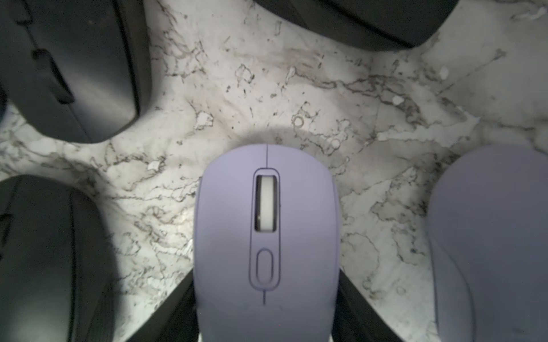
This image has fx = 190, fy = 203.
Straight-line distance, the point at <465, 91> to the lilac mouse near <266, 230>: one hundred ten millimetres.
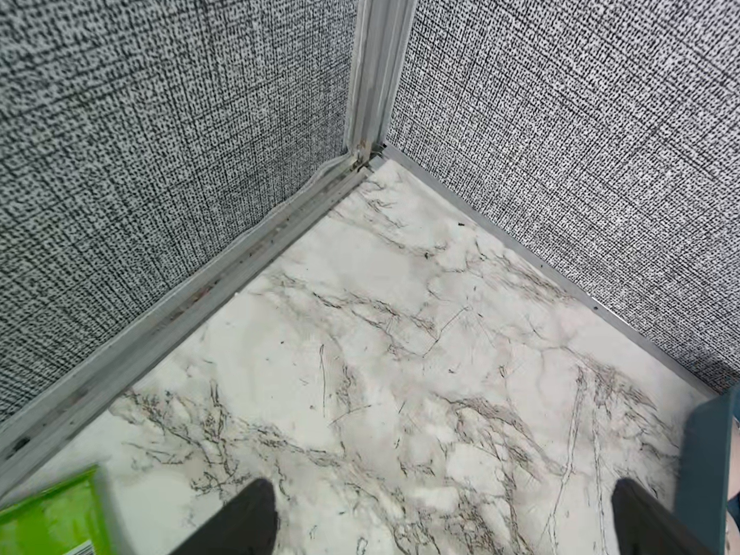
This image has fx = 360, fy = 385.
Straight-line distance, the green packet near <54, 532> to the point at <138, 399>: seventy-nine millimetres.
